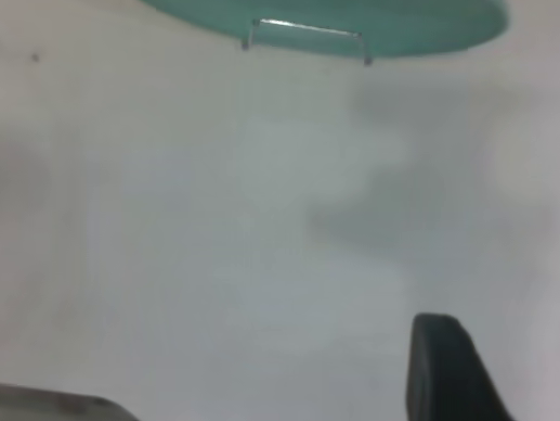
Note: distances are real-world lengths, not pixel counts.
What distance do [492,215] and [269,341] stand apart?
180 mm

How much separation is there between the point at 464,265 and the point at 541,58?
0.148m

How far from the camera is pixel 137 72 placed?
46.4cm

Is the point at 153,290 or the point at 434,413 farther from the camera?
the point at 153,290

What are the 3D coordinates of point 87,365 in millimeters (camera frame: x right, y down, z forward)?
(-143, 115, 488)

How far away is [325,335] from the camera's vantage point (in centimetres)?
47.6

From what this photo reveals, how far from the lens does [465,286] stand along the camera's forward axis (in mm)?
468

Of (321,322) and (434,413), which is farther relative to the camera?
(321,322)

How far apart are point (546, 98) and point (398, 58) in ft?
0.335

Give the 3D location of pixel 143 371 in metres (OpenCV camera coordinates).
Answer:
(-0.101, 0.119, 0.486)

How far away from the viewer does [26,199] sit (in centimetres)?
47.8

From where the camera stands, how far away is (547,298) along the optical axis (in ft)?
1.529

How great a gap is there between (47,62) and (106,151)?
0.076 m

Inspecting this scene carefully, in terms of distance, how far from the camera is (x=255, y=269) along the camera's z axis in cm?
47.5

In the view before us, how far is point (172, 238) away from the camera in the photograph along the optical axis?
1.560 ft

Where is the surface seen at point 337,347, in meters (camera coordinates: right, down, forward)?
(0.041, 0.098, 0.477)

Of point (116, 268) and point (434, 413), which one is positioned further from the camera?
point (116, 268)

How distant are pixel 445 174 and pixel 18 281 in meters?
0.318

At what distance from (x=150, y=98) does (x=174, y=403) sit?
223 mm

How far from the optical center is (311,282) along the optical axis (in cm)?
47.3

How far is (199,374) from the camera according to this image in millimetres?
484
